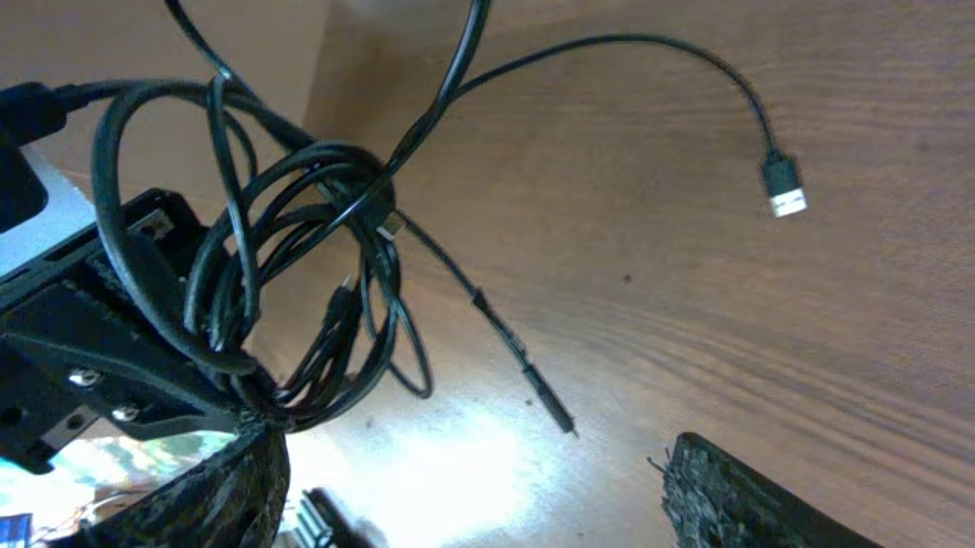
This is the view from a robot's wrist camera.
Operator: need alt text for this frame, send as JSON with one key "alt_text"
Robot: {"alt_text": "Coiled black cables hanging beside a gripper above a brown wood-grain surface, with one USB plug sticking out to the right"}
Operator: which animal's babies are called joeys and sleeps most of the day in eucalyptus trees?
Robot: Koala
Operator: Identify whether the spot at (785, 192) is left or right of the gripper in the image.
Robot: right
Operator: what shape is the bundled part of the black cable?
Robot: Roughly round, looped coils
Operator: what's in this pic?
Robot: A wrist or gripper camera view of tangled black cables, one ending in a USB plug, over a brown wood-grain surface with dark gripper fingertips at the bottom edge.
